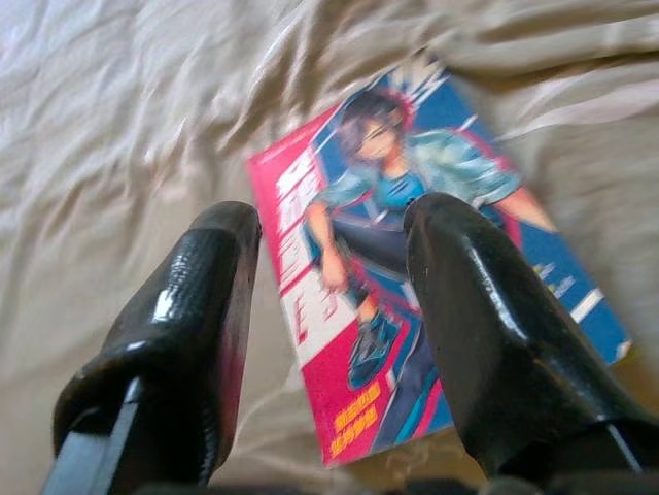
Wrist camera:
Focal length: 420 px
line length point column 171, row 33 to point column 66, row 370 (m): 0.31
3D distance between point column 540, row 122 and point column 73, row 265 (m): 0.33
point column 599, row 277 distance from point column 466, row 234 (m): 0.14
